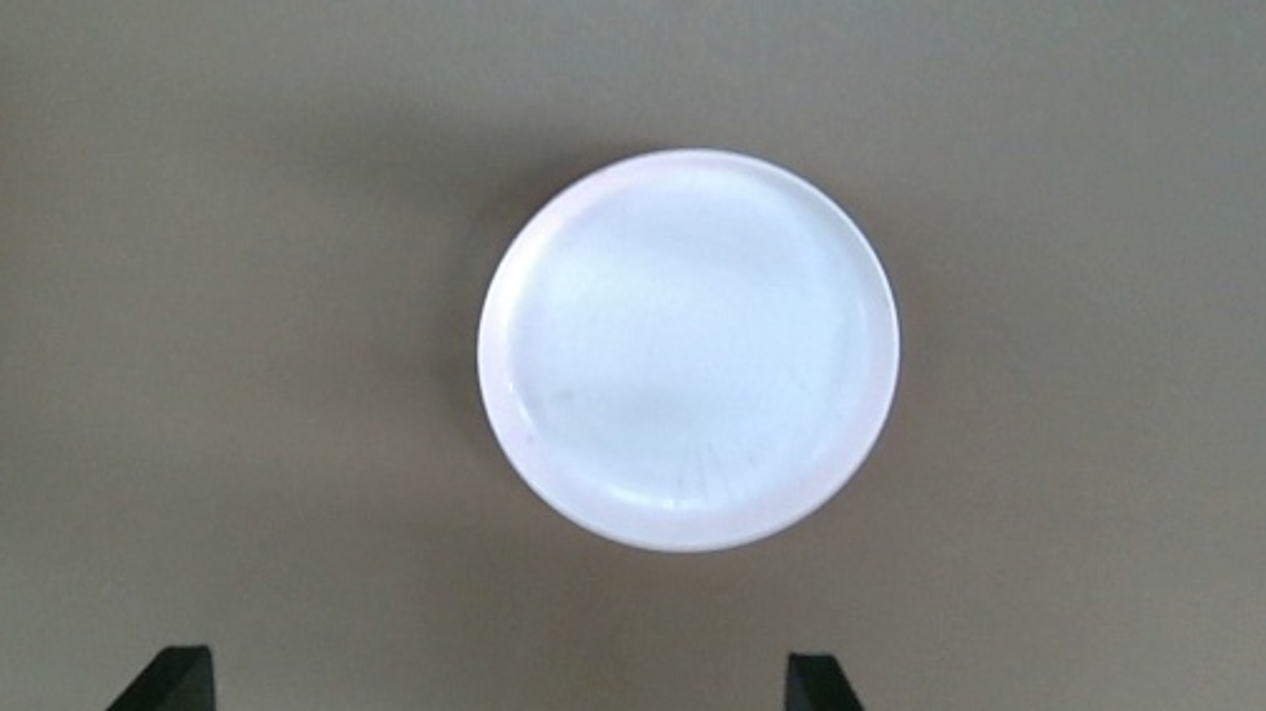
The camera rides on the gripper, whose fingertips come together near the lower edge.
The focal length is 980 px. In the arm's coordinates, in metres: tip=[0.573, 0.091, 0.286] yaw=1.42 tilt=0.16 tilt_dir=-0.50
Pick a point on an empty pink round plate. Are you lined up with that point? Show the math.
Empty pink round plate: at (687, 350)
Spot straight below the gripper: (576, 293)
Offset right in the image: about 0.051 m
Offset up in the image: about -0.027 m
Image right, in the arm's axes = (cos(yaw), sin(yaw)) = (cos(1.42), sin(1.42)) = (0.150, 0.989)
Image up, in the arm's axes = (-sin(yaw), cos(yaw)) = (-0.989, 0.150)
Move = offset right * image right + offset up * image up = 0.051 * (0.150, 0.989) + (-0.027) * (-0.989, 0.150) = (0.034, 0.046) m
Target = tip + move = (0.573, 0.091) + (0.034, 0.046) = (0.607, 0.137) m
Distance to move = sqrt(0.034^2 + 0.046^2) = 0.057 m
Lined up (within 0.02 m)? 0.057 >= 0.02, so no
